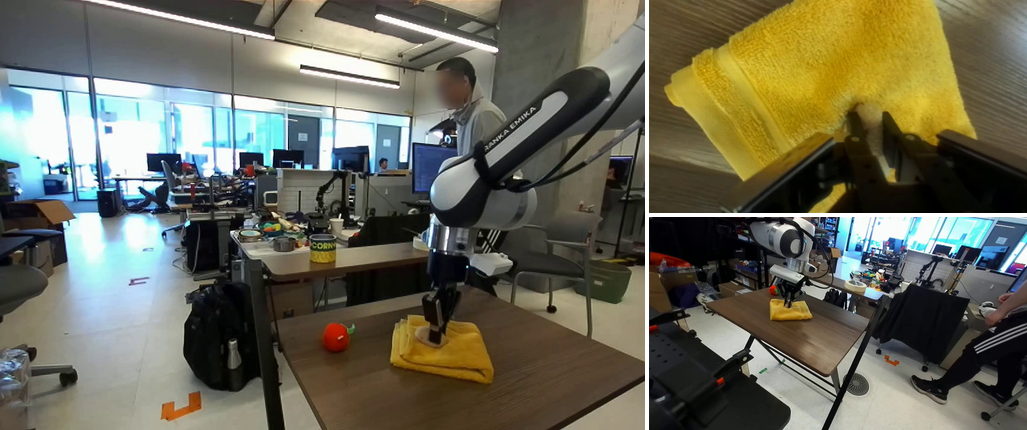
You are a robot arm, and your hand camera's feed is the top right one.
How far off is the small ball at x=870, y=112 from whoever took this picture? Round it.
approx. 17 centimetres
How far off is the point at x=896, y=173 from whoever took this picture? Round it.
approx. 13 centimetres
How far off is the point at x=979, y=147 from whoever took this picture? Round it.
approx. 12 centimetres
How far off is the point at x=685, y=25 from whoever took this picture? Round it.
approx. 15 centimetres
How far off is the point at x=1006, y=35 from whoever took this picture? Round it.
approx. 20 centimetres
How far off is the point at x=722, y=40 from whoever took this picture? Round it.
approx. 16 centimetres
